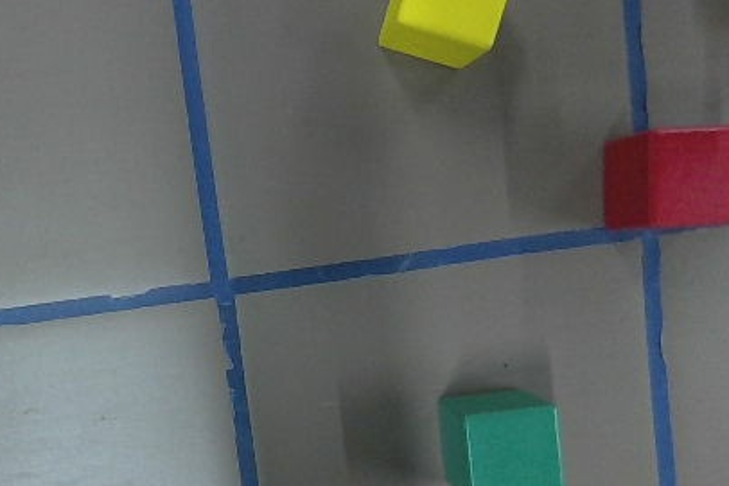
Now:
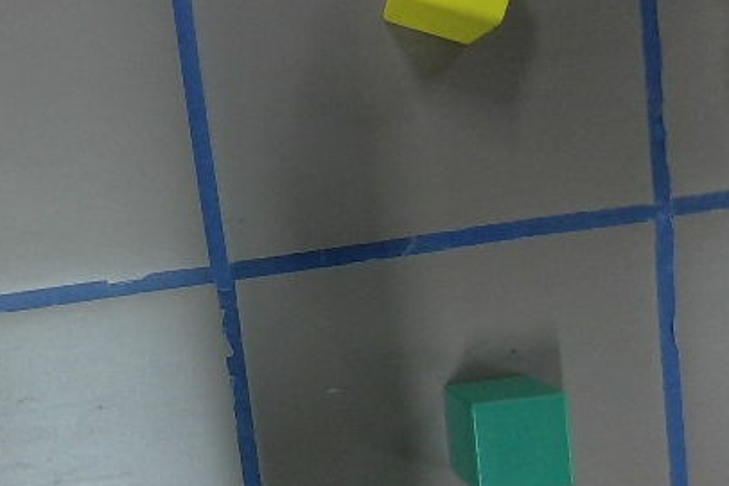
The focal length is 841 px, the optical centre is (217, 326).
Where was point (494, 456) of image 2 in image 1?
[487, 467]
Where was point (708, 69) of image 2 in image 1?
[691, 93]
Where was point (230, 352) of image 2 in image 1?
[230, 365]
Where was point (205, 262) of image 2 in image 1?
[206, 277]
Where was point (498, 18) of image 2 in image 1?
[488, 44]
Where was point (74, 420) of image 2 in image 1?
[77, 431]
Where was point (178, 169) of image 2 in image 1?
[180, 187]
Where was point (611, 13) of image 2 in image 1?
[597, 39]
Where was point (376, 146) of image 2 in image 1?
[371, 166]
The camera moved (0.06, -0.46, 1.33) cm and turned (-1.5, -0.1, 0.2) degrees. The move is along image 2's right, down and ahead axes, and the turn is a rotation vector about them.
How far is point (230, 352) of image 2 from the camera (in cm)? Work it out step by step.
Same point in image 1: (230, 365)
Lens distortion: small
With the camera's turn undone = (230, 365) rotated by (1.5, 0.1, -0.2) degrees = (232, 343)
Shift in y = 343 - 352 = -9 px, too small to triangulate
Estimated depth: about 47.7 cm
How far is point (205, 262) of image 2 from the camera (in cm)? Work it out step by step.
Same point in image 1: (206, 277)
Lens distortion: small
With the camera's turn undone = (206, 277) rotated by (1.5, 0.1, -0.2) degrees = (207, 255)
Shift in y = 255 - 262 = -7 px, too small to triangulate
Estimated depth: about 46.9 cm
